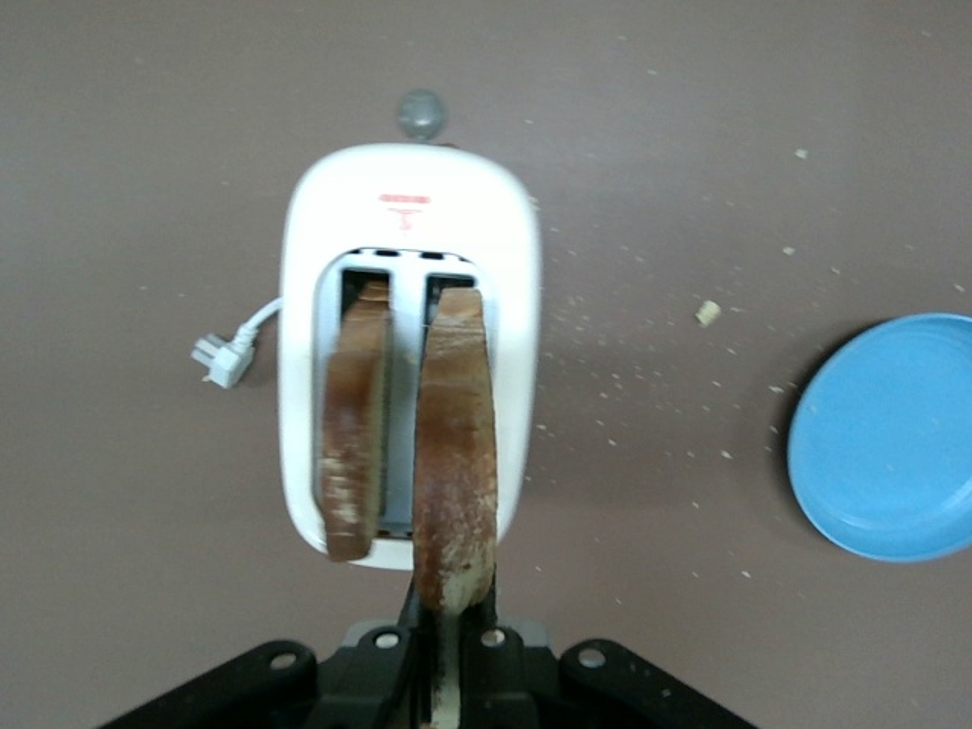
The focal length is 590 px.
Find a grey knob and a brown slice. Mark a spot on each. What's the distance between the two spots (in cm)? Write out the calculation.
Grey knob: pixel (419, 110), depth ≈ 28.4 cm
Brown slice: pixel (453, 492), depth ≈ 12.5 cm
Difference across the image ≈ 15.5 cm
Depth difference = 28.4 - 12.5 = 15.9 cm
Total distance = √(difference across the image² + depth difference²) = √(15.5² + 15.9²) = 22.2 cm
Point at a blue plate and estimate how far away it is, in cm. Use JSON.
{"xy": [883, 421], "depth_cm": 46.2}
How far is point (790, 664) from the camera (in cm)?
51.1
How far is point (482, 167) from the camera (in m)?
0.279
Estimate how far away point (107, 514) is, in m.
0.478
